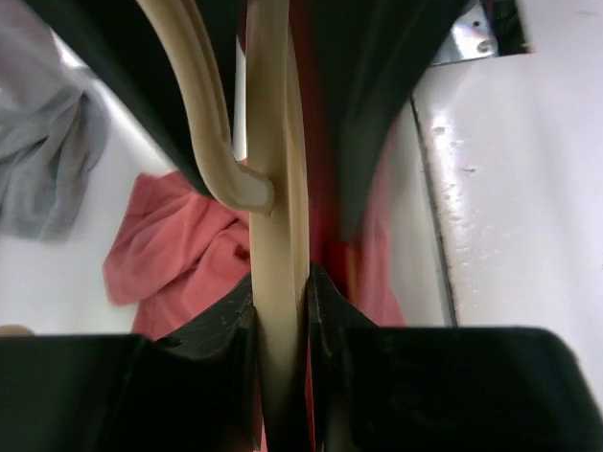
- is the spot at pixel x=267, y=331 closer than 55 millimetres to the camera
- no
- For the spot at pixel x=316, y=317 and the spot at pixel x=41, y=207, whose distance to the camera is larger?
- the spot at pixel x=41, y=207
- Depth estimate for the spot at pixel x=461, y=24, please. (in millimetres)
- ~402 millimetres
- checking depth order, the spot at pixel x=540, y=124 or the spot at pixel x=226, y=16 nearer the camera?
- the spot at pixel x=226, y=16
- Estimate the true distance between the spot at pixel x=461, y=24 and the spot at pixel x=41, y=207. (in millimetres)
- ~497 millimetres
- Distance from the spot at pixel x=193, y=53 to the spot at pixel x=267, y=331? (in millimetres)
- ~69 millimetres
